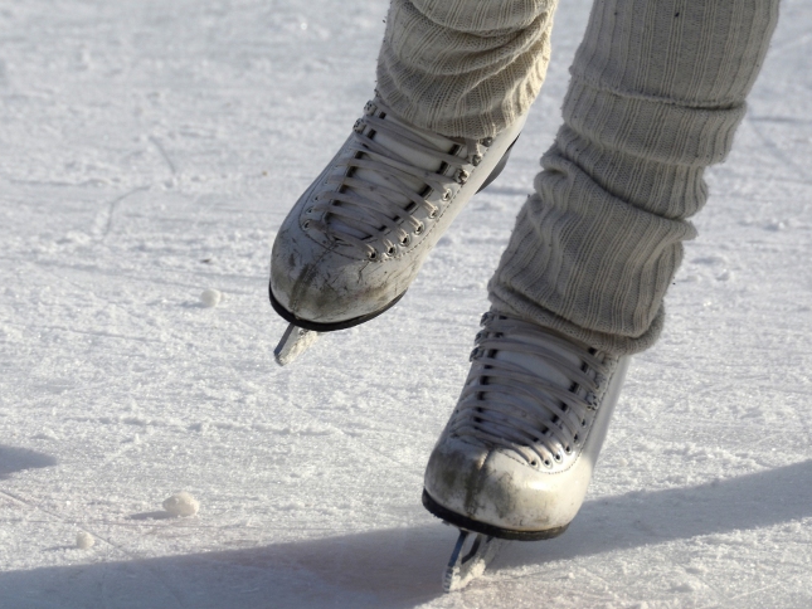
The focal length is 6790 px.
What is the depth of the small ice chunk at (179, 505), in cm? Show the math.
Edges: (162, 504), (200, 504)
Physical span ≈ 2.2 cm
Span in the image = 200 − 162 = 38 px
Depth = focal length × physical span / span in the image = 6790 × 2.2 / 38 = 393.1 cm
